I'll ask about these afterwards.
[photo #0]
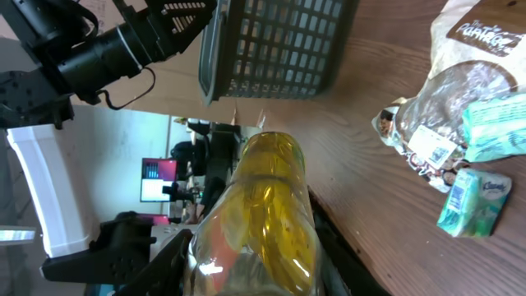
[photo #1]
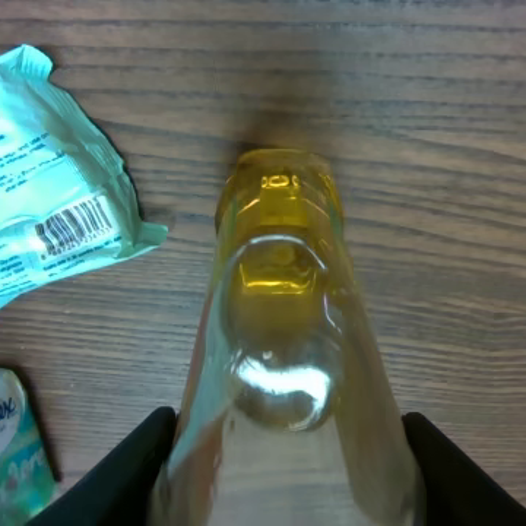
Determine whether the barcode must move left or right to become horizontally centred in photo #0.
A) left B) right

A) left

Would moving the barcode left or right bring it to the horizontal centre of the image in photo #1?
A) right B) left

A) right

